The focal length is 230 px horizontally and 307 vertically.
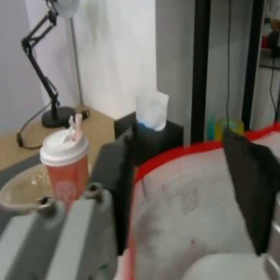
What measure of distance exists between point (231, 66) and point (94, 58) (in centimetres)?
65.4

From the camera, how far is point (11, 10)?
1.292 metres

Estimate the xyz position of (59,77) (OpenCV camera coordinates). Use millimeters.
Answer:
(-428, -251, 1286)

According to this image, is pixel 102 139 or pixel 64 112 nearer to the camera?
pixel 102 139

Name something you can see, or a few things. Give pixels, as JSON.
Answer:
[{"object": "bag", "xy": [218, 278]}]

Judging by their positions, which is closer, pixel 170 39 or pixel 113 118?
pixel 170 39

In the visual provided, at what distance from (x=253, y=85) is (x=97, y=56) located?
822 mm

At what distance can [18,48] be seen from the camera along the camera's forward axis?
1.352 meters

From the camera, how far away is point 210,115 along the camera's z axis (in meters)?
1.046

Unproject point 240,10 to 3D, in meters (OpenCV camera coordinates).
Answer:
(0.470, -0.454, 1.041)

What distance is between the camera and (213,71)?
98.5 centimetres

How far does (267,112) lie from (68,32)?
52.92 inches

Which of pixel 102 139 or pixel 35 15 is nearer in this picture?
pixel 102 139

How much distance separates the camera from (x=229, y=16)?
97.1 cm

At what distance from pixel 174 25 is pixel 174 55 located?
0.078 m

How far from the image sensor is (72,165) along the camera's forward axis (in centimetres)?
43.4

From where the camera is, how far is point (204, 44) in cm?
79.0

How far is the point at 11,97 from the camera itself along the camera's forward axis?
1.380 metres
